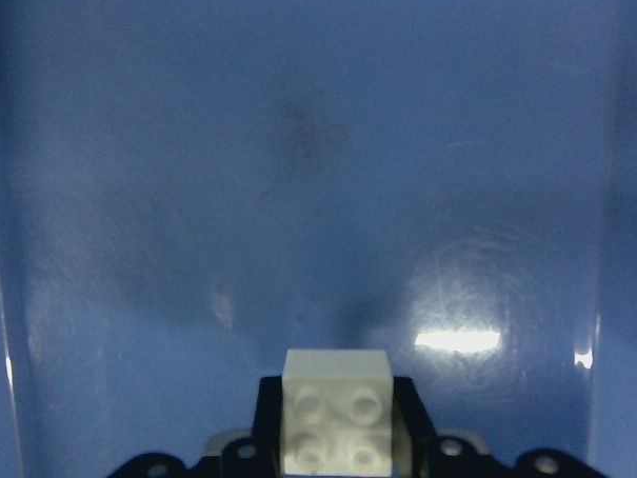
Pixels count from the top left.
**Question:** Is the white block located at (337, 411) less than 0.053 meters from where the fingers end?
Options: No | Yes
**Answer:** Yes

